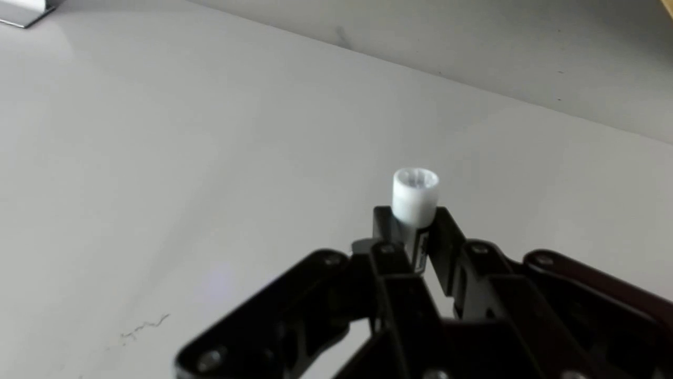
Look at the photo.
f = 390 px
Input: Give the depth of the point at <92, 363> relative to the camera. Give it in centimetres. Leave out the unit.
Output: 19.9
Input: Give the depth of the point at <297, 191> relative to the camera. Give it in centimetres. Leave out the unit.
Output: 27.8
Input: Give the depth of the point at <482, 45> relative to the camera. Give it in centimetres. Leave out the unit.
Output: 45.6
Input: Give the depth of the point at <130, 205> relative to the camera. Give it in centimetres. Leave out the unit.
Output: 25.6
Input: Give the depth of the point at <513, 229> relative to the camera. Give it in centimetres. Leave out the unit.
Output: 27.9
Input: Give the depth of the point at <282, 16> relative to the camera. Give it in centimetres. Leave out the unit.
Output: 46.0
